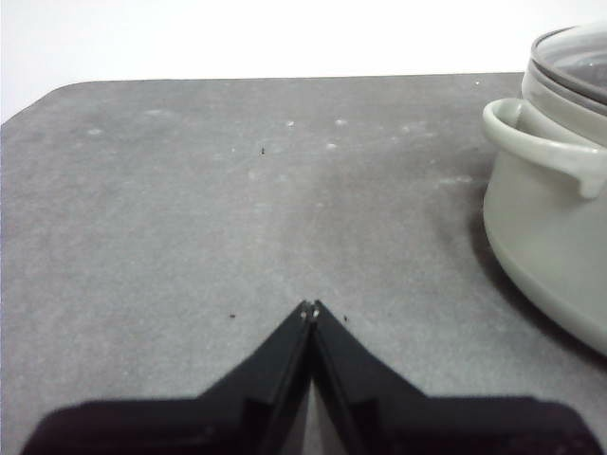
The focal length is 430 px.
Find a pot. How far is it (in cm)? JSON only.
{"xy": [555, 190], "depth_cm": 22.1}
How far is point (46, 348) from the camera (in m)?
0.257
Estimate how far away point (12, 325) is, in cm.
27.2
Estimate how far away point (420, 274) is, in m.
0.306
